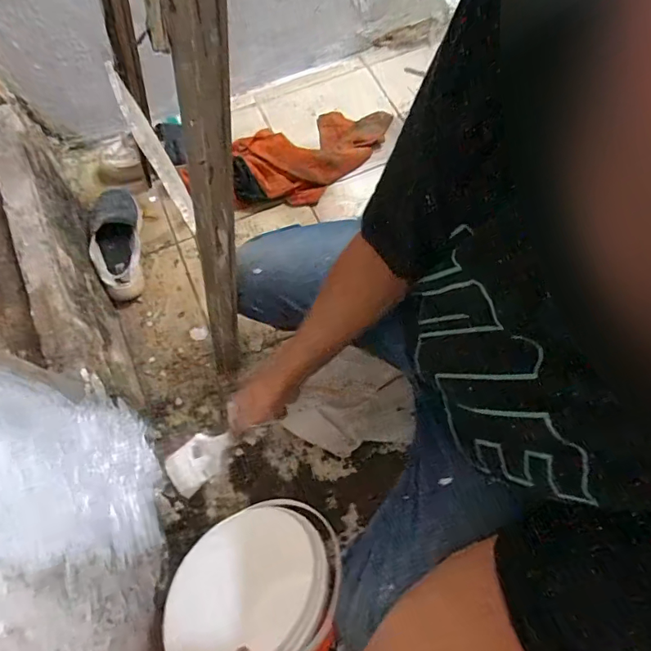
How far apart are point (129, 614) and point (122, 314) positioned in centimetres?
55.1

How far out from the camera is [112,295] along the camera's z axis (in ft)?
3.019

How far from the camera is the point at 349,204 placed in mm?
1031

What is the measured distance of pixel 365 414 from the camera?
32.48 inches

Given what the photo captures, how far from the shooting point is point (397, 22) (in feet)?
3.779

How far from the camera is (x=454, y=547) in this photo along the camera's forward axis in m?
0.398

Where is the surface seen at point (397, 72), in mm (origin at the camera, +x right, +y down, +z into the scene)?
(181, -633, 1151)

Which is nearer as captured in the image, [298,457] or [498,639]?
[498,639]

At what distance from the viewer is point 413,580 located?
15.60 inches

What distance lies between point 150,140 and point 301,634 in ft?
2.210

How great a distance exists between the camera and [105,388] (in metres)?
0.723

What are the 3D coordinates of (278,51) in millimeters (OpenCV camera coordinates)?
(-112, -653, 1095)

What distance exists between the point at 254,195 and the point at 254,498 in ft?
2.041

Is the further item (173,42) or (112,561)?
(112,561)

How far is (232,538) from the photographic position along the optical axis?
0.706 m

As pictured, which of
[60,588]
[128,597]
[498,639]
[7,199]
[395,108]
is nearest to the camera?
[498,639]

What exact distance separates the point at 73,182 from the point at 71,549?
86.0 centimetres

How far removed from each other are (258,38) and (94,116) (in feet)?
1.353

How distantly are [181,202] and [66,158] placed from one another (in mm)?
665

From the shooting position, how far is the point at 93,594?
0.505 metres

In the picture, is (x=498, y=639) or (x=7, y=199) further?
(x=7, y=199)

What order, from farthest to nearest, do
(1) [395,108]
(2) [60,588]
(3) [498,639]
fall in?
(1) [395,108] > (2) [60,588] > (3) [498,639]

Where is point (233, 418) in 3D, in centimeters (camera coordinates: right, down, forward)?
(-12.3, 12.5, 61.8)
